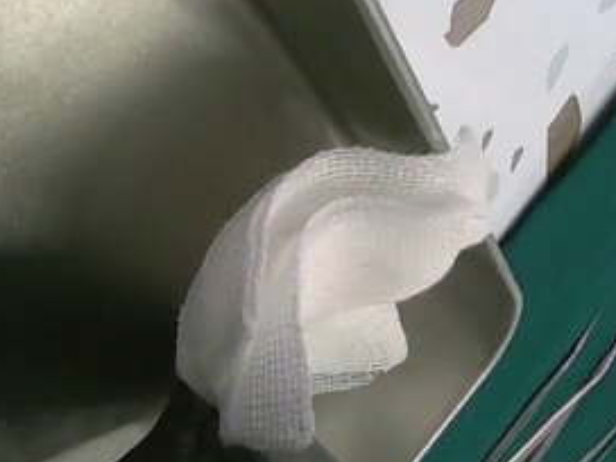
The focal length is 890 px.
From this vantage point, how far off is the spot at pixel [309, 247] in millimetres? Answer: Depth: 117 mm.
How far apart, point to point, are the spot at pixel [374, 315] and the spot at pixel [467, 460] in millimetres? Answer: That's roughly 160 mm.
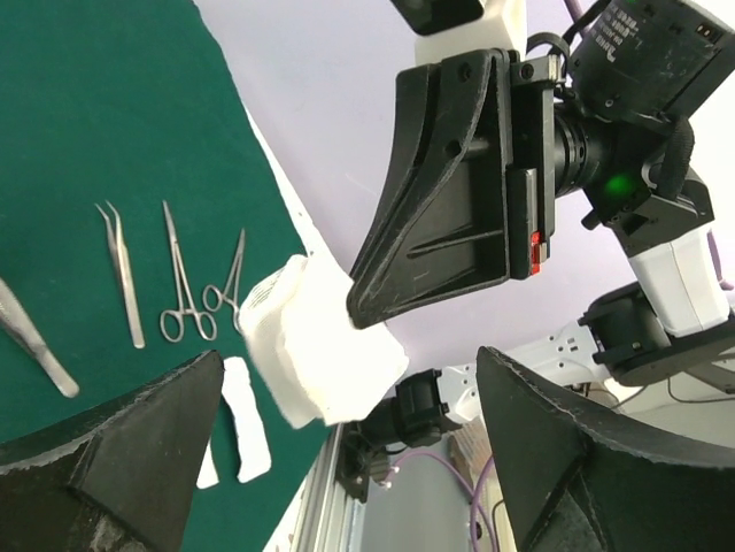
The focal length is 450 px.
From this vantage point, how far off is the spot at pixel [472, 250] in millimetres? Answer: Depth: 210 mm.
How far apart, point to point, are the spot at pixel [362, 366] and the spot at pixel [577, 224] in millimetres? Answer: That's roughly 687 mm.
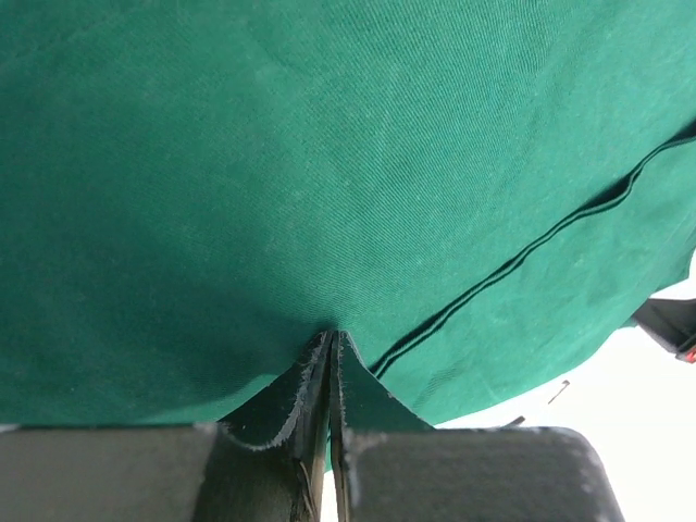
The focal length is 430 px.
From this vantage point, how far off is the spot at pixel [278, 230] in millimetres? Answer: Depth: 111 mm.
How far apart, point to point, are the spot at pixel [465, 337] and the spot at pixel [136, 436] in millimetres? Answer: That's roughly 201 mm.
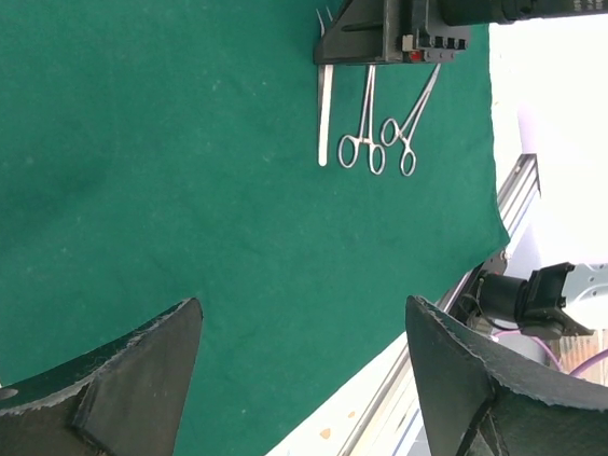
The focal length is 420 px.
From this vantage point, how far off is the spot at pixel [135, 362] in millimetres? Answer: Depth: 95 mm.
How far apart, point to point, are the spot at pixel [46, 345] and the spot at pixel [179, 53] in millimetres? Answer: That's roughly 178 mm.
